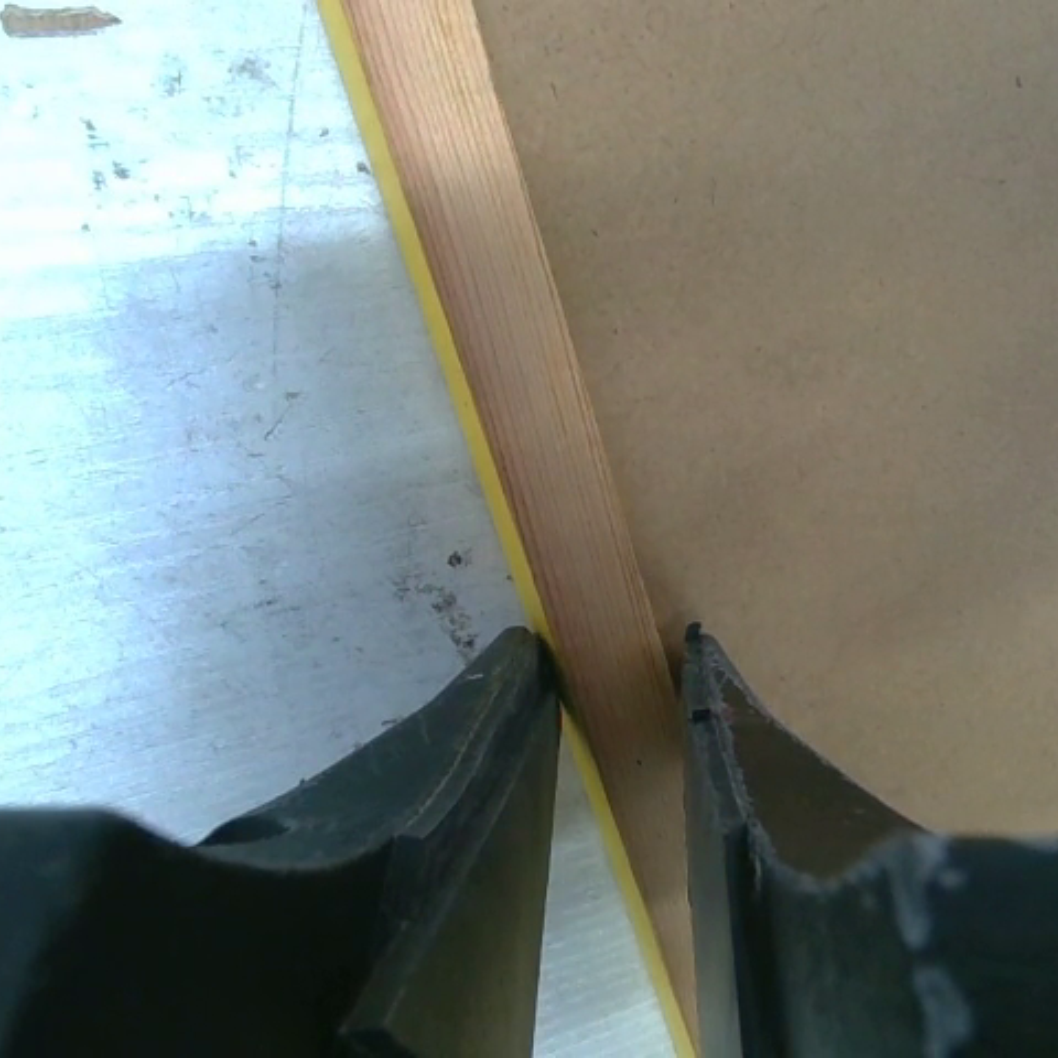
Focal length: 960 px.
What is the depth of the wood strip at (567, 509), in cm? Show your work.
Actual span ≈ 1.5 cm
Opposite edges: (517, 526), (616, 494)
Span in the image = √((616 - 517)² + (526 - 494)²) = 104 px
Depth = focal length × actual span / span in the image = 960 × 1.5 / 104 = 13.8 cm
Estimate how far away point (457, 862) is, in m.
0.078
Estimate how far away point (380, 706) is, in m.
0.146
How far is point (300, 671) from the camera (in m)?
0.141
